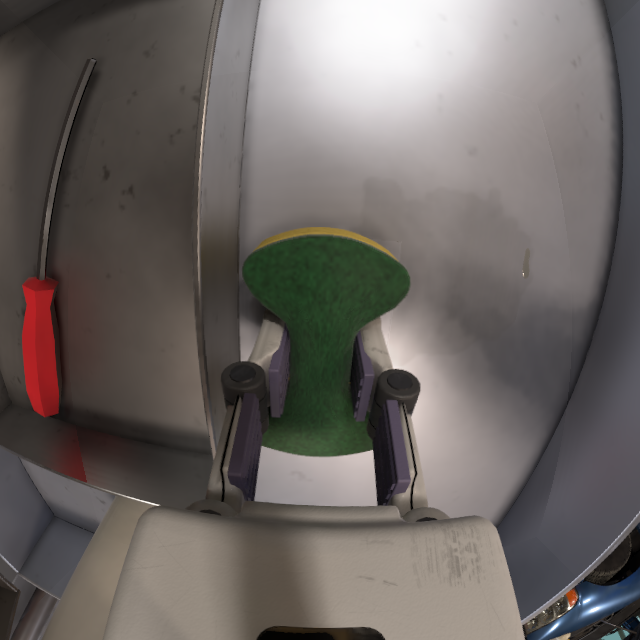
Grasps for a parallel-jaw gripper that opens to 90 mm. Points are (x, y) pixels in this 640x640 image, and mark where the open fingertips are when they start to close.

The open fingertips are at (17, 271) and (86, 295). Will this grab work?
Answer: Yes

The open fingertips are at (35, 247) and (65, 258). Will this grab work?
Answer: Yes

